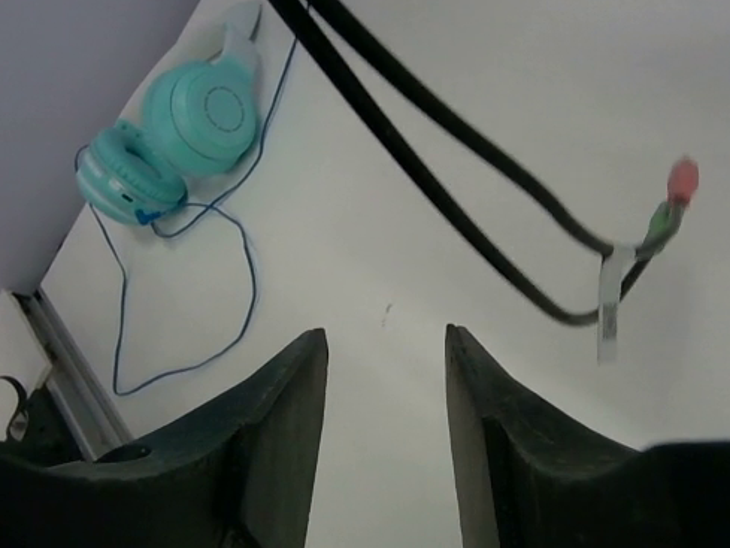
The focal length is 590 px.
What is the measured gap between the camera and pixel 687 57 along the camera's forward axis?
0.266 m

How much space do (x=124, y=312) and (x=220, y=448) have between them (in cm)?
47.7

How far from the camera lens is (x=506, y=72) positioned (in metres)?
0.332

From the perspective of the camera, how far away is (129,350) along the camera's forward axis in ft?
1.621

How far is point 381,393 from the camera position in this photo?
32.0 cm

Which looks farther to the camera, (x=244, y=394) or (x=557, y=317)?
(x=557, y=317)

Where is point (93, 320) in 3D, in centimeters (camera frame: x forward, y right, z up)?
(54.7, -24.4, -4.2)

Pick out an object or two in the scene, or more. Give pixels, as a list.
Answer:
- doubled thin black cable (411, 160)

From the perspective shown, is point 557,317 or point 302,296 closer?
point 557,317

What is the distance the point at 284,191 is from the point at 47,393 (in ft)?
1.006

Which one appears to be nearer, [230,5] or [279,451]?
[279,451]

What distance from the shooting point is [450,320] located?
30.7 cm

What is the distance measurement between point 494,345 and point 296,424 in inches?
7.53

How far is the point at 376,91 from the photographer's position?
40.0 cm

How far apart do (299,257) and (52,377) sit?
0.306 m

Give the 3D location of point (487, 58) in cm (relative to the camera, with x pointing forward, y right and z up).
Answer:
(34.5, 7.3, 12.8)

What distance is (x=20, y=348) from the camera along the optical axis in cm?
61.3

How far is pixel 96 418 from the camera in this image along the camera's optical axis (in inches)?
19.30
